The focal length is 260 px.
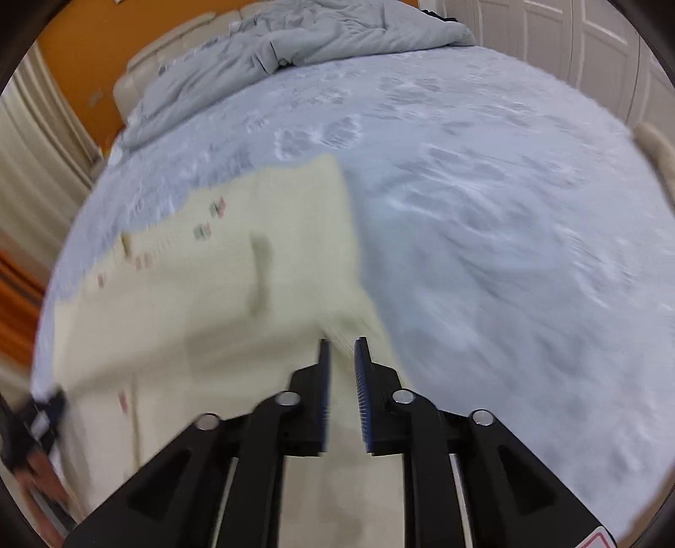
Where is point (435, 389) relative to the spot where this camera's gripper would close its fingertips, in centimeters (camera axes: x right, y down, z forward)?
(6.0, 3.1, 2.4)

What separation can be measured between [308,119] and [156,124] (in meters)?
0.684

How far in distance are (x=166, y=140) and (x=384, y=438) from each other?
86.6 cm

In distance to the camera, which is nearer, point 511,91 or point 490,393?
point 490,393

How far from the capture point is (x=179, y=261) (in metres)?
0.254

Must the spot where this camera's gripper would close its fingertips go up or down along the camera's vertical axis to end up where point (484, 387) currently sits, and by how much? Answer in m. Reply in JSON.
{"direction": "down", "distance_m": 0.031}

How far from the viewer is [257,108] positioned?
475 millimetres

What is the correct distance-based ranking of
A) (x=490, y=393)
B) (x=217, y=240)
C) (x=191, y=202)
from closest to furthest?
(x=490, y=393) < (x=217, y=240) < (x=191, y=202)

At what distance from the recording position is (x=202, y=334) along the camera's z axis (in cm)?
19.1

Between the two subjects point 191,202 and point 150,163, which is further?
point 150,163

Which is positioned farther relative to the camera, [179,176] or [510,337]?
[179,176]

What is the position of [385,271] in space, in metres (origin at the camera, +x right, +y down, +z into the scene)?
(0.035, -0.011, 0.203)

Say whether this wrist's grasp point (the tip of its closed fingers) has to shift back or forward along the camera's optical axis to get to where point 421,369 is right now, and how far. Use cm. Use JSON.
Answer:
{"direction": "forward", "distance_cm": 3.2}

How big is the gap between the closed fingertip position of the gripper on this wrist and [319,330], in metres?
0.047

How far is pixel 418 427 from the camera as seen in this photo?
63mm

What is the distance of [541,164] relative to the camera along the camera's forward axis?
235 millimetres

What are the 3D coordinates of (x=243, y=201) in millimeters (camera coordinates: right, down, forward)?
(-111, -96, 277)

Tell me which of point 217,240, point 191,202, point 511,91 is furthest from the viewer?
point 511,91

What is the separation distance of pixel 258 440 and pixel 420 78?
639 mm

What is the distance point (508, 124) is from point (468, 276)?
0.305 metres

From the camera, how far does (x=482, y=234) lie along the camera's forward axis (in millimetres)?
202

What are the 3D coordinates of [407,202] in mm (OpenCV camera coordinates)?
(64, -77, 235)

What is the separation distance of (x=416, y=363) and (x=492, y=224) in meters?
0.143

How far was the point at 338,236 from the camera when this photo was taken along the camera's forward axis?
218mm

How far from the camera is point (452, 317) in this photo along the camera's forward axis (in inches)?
6.85

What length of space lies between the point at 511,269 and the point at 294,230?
19.1cm

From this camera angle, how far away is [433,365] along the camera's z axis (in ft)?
0.528
